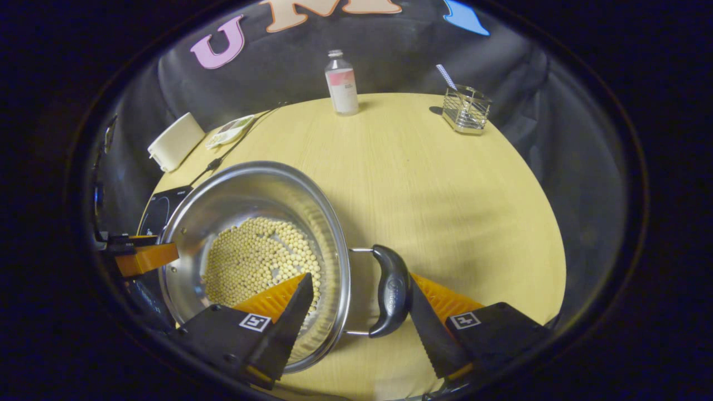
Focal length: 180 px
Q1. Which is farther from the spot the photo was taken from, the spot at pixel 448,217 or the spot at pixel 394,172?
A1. The spot at pixel 394,172.

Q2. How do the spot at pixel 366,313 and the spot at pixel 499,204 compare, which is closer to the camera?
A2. The spot at pixel 366,313.

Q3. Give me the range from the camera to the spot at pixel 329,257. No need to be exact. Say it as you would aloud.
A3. Six inches.

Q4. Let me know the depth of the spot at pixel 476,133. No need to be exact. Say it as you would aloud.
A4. Eleven inches.

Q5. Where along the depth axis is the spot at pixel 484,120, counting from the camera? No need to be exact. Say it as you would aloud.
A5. Eleven inches.

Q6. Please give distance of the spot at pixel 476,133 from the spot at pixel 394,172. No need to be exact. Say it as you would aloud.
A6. Nine inches.

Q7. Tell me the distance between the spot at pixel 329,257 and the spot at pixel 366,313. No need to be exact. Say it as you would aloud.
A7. Three inches.

